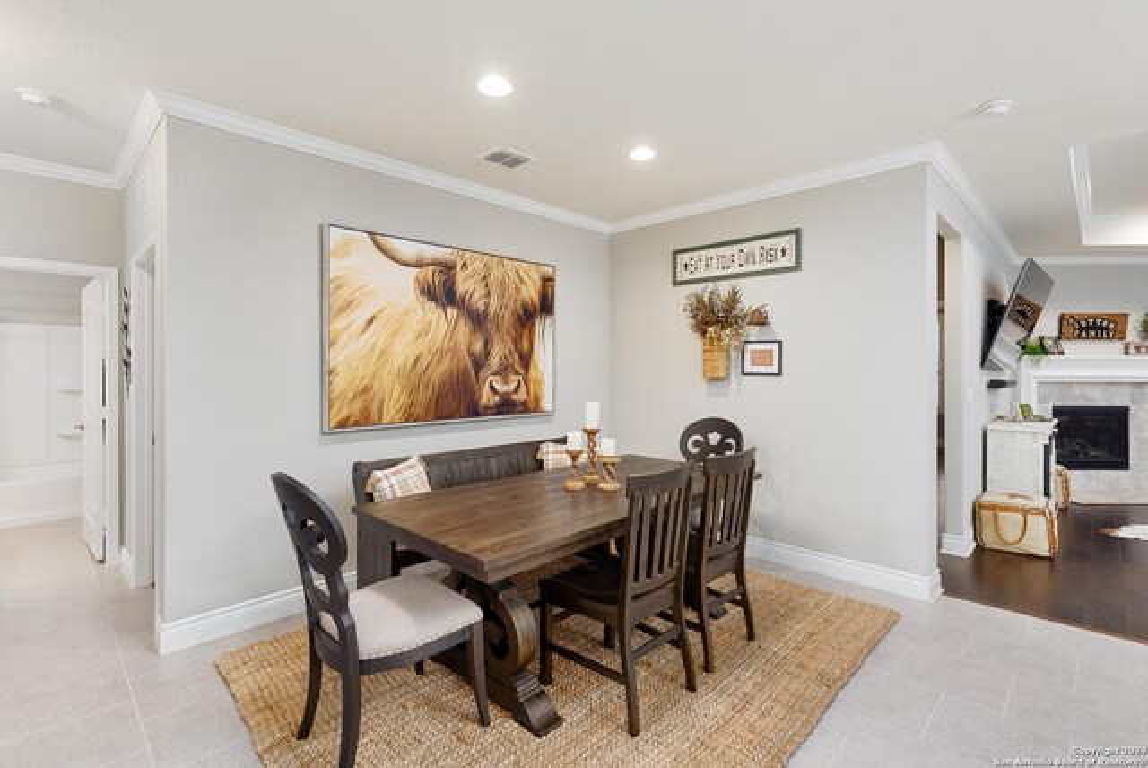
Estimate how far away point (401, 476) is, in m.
2.842
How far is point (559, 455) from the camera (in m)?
3.658
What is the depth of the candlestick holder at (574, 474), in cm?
284.8
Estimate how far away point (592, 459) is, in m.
2.937
